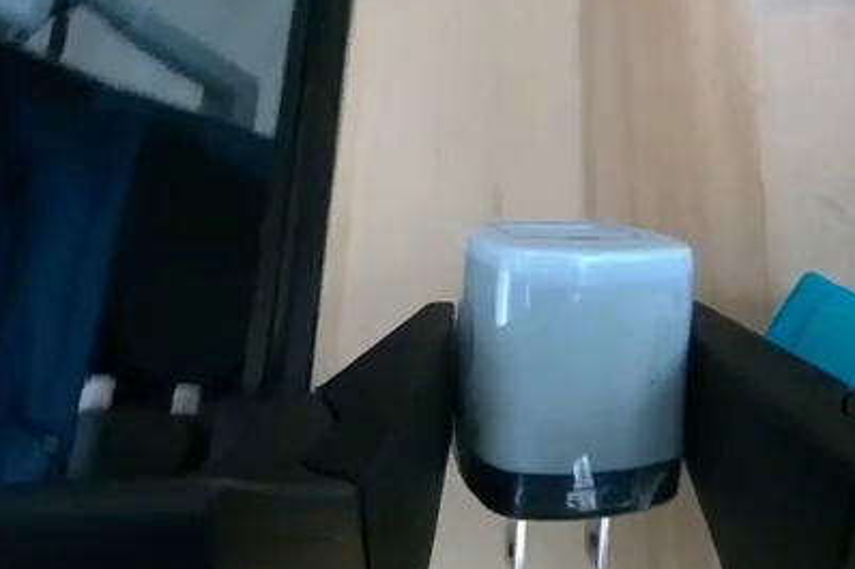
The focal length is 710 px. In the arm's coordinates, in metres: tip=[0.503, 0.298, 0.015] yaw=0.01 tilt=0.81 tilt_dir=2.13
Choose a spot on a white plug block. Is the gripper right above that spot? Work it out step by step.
White plug block: pixel (576, 333)
Where the gripper would land: (577, 339)
Offset right in the picture ≈ 0.010 m
Offset up in the picture ≈ -0.003 m
Picture right, in the arm's axes = (cos(yaw), sin(yaw)) = (cos(0.01), sin(0.01)) = (1.000, 0.010)
Picture up, in the arm's axes = (-sin(yaw), cos(yaw)) = (-0.010, 1.000)
Move = offset right · picture right + offset up · picture up = 0.010 · (1.000, 0.010) + (-0.003) · (-0.010, 1.000) = (0.010, -0.003) m
Target = tip + move = (0.503, 0.298) + (0.010, -0.003) = (0.513, 0.295) m
Length of the move = √(0.010² + (-0.003)²) = 0.010 m
Lined up (within 0.02 m)? 0.010 < 0.02, so yes
